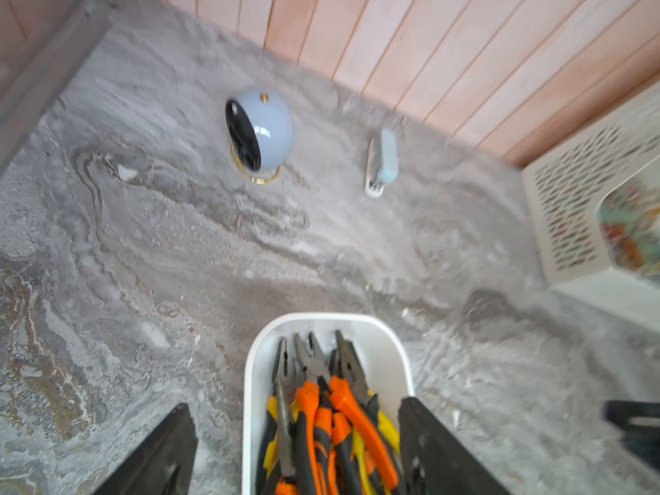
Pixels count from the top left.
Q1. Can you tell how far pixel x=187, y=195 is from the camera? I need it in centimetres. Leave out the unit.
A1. 31.1

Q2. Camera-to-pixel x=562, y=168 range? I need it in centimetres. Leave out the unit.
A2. 55.5

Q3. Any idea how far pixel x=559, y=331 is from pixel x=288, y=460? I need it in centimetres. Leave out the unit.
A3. 48.6

